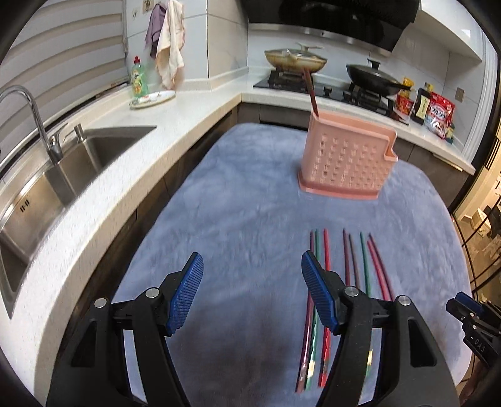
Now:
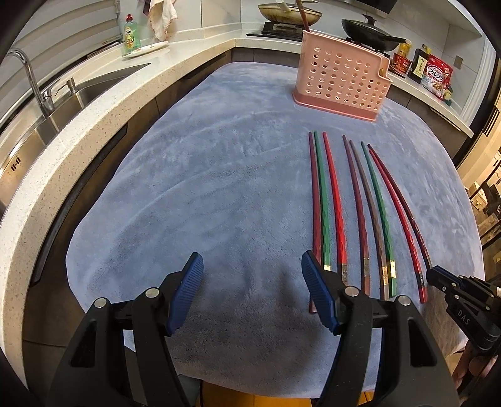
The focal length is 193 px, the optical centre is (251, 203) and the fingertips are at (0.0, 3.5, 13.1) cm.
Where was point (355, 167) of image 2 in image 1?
[350, 266]
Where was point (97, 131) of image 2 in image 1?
[109, 223]
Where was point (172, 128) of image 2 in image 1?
[181, 224]
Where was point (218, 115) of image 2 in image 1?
[224, 210]
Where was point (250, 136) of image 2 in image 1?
[255, 241]
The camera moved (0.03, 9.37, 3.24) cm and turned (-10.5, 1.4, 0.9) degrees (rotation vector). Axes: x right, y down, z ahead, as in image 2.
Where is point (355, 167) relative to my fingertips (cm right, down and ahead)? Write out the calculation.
In image 1: (350, 266)
Lens distortion: too large to triangulate
Depth by eye ≈ 23.5 cm
Right of the camera ≈ 14.4 cm
Down from the camera ≈ -4.9 cm
Offset = (right, down, depth) − fingertips = (14.4, -4.9, 23.5) − (0.0, 3.5, 13.1) = (14.4, -8.4, 10.4) cm
Between the fingers? no
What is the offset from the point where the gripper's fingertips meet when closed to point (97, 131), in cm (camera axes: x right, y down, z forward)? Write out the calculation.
In image 1: (109, 223)
Lens distortion: too large to triangulate
Depth by eye ≈ 19.4 cm
Right of the camera ≈ -21.8 cm
Down from the camera ≈ -10.2 cm
Offset = (right, down, depth) − fingertips = (-21.8, -10.2, 19.4) − (0.0, 3.5, 13.1) = (-21.8, -13.7, 6.3) cm
Between the fingers? no
